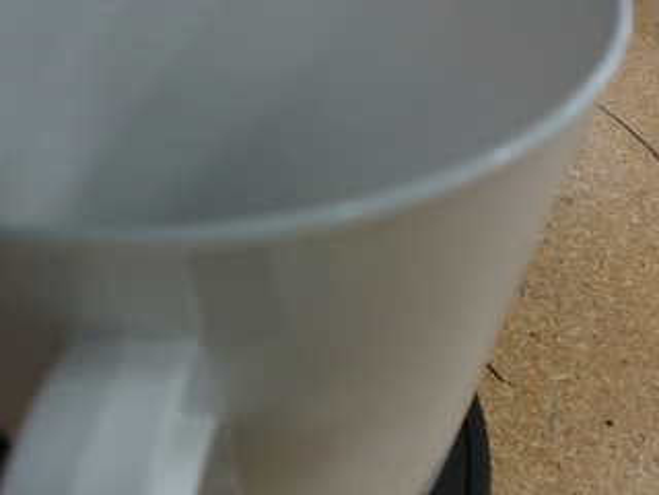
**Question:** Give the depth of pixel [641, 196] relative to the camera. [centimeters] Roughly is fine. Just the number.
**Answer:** 25

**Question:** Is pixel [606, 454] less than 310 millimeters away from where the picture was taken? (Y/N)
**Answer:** Y

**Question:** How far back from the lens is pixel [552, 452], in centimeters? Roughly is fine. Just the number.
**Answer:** 17

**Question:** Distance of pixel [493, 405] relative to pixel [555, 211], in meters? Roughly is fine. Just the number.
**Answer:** 0.09

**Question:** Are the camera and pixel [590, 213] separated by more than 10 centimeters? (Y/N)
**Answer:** Y

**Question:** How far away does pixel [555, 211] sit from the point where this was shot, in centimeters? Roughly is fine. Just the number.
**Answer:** 24

